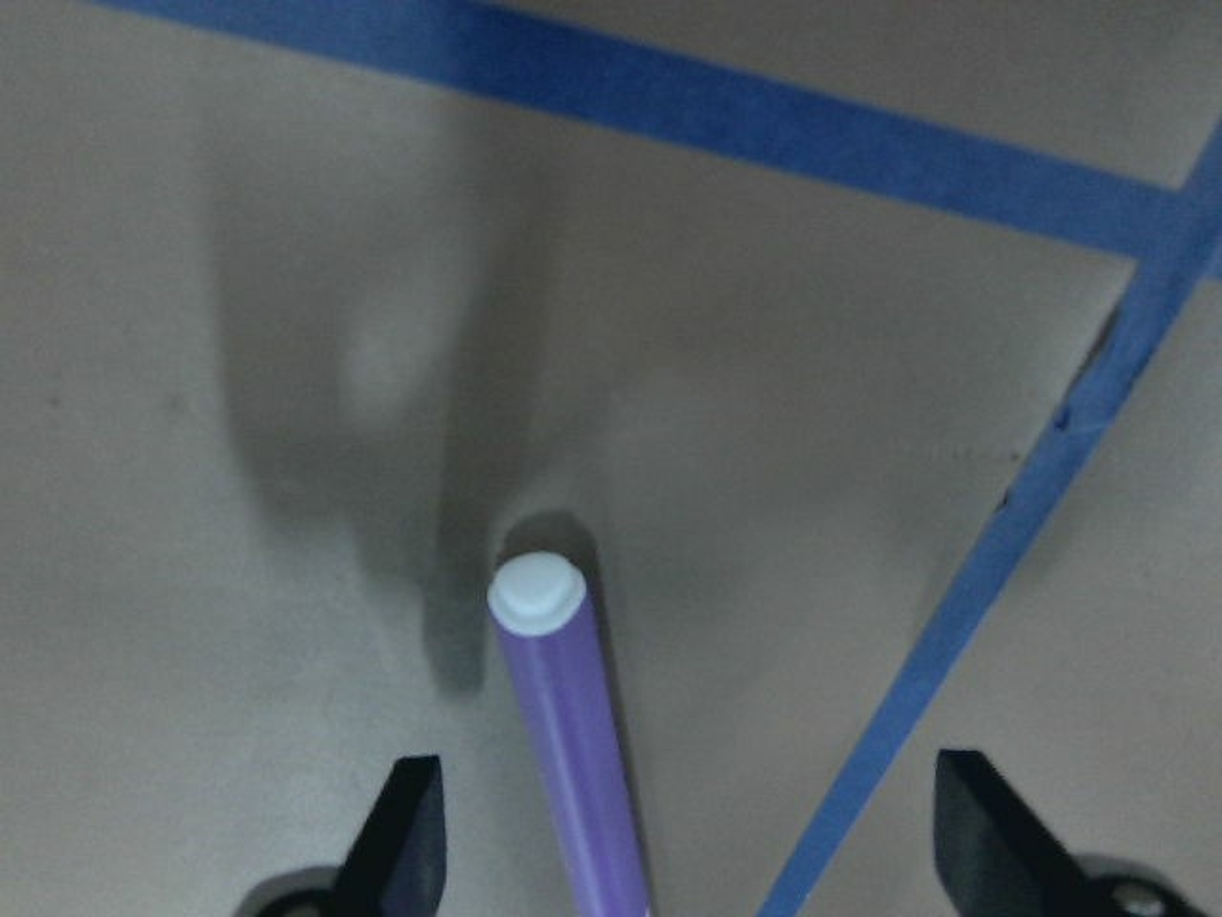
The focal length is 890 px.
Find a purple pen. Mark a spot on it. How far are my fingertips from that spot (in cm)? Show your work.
Where the fingertips would meet: at (684, 779), depth: about 16.0 cm
Purple pen: at (541, 602), depth: about 13.6 cm
Ahead = object depth - fingertip depth = 13.6 - 16.0 = -2.4 cm
Right of the fingertips: about -2.4 cm
Down from the fingertips: about -3.6 cm
Straight-line distance = sqrt(ahead^2 + right^2 + down^2) = sqrt((-2.4)^2 + (-2.4)^2 + (-3.6)^2) = 4.9 cm
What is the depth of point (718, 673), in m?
0.164
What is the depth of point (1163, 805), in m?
0.205
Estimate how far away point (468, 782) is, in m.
0.174
